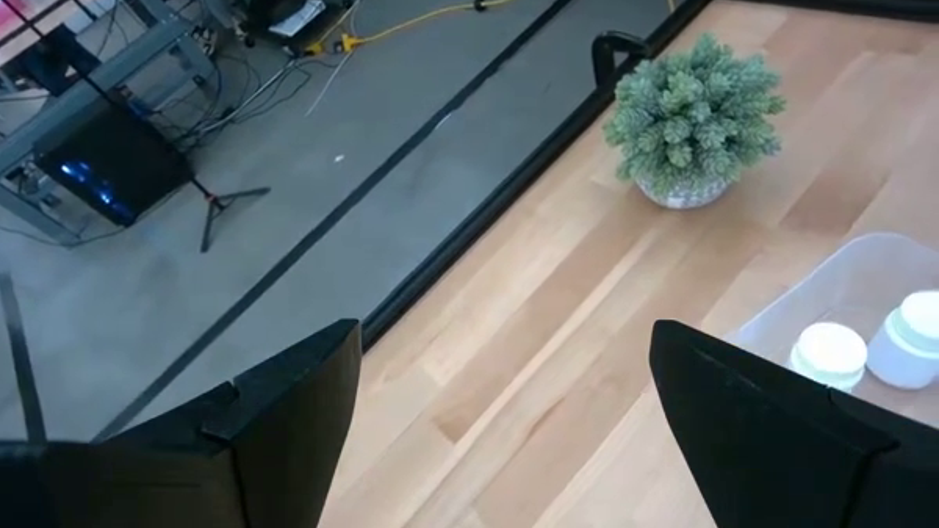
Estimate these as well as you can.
Which way must you shift to be aligned with the white bottle near [905, 340]: left or right?
(A) left (B) right
Answer: B
What tool-frame translation puts the tip on the green plant?
(A) right by 19.8 cm, then up by 0.9 cm, then forward by 34.0 cm (B) left by 19.8 cm, then up by 0.9 cm, then forward by 34.0 cm
Answer: A
how much further forward from the gripper tips to the white bottle near [905, 340]
(A) 85.2 cm (B) 51.9 cm (C) 19.3 cm (D) 31.6 cm
Answer: C
Going by the picture from the wrist, should the gripper shift up or shift down to point at the white bottle near [905, 340]?
(A) up (B) down
Answer: B
